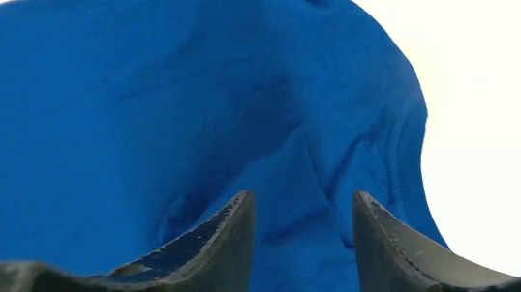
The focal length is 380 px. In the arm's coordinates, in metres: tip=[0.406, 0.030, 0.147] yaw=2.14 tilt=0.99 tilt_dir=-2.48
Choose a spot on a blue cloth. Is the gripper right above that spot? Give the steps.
Blue cloth: at (183, 72)
Going straight down, the gripper lands at: (324, 194)
Gap right in the image ≈ -0.107 m
Gap up in the image ≈ 0.094 m
Image right, in the arm's axes = (cos(yaw), sin(yaw)) = (cos(2.14), sin(2.14)) = (-0.539, 0.842)
Image up, in the arm's axes = (-sin(yaw), cos(yaw)) = (-0.842, -0.539)
Move = gap right · image right + gap up · image up = -0.107 · (-0.539, 0.842) + 0.094 · (-0.842, -0.539) = (-0.021, -0.141) m
New position = tip + move = (0.406, 0.030) + (-0.021, -0.141) = (0.385, -0.111) m
Length of the move = √((-0.021)² + (-0.141)²) = 0.143 m
Lined up (within 0.02 m)? 0.143 ≥ 0.02, so no
